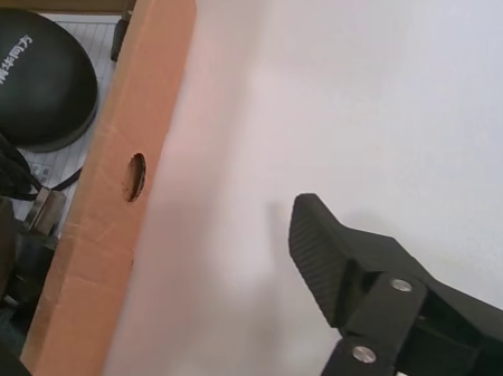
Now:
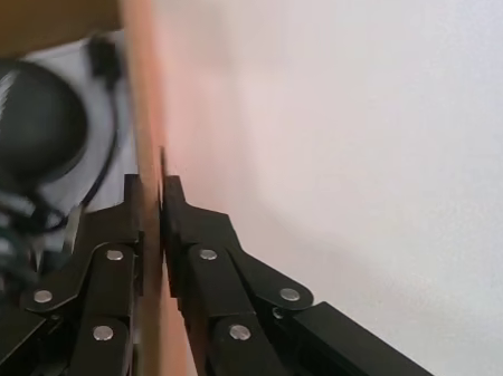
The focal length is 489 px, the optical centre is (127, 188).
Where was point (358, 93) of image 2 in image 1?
[307, 110]
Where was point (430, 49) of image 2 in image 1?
[374, 66]
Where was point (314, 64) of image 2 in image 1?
[266, 83]
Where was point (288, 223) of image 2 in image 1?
[245, 239]
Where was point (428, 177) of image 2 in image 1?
[375, 190]
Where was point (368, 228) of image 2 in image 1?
hidden
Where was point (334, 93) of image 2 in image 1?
[285, 111]
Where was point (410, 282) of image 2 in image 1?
hidden
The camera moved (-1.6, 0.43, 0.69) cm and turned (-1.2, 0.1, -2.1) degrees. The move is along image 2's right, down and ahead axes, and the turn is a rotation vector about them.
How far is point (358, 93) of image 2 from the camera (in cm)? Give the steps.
In image 1: (307, 110)
Lens distortion: small
With the camera's turn undone = (307, 110) rotated by (1.2, -0.1, 2.1) degrees = (310, 106)
Disparity in x = 310 - 358 = -48 px
Pixels from centre = 310 - 127 = 183 px
Depth = (focal length * move right - pixels from centre * move ahead) / disparity = (489 * (-1.6) - 183 * 0.69) / (-48) = (-782.4 - 126.27) / (-48) = -908.67 / (-48) = 18.9 cm
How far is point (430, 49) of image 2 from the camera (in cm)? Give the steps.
In image 1: (374, 66)
Lens distortion: small
With the camera's turn undone = (374, 66) rotated by (1.2, -0.1, 2.1) degrees = (379, 64)
Disparity in x = 379 - 430 = -51 px
Pixels from centre = 379 - 127 = 252 px
Depth = (focal length * move right - pixels from centre * move ahead) / disparity = (489 * (-1.6) - 252 * 0.69) / (-51) = (-782.4 - 173.88) / (-51) = -956.28 / (-51) = 18.8 cm
